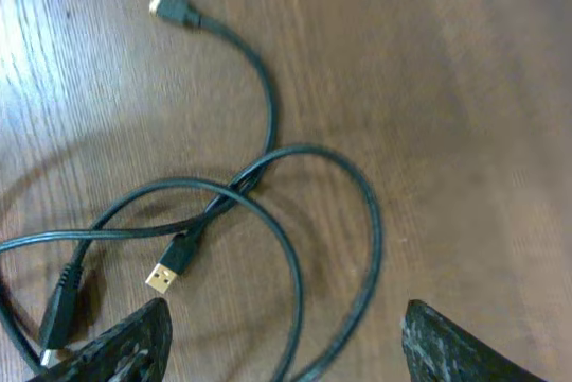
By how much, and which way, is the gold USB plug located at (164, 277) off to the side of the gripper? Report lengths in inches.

left: 2.7 inches

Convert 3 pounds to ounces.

3 pounds is 48 ounces.

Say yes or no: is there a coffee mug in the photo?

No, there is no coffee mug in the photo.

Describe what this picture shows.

Black cabling with metal-tipped plugs lies in loose loops on a brown wood-grain surface, with the tips of a gripper showing at the bottom edge.

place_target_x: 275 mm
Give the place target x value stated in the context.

The place target x value is 275 mm.

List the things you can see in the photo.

Black cabling with USB connectors, a brown wood-grain surface and two dark gripper fingers are in view.

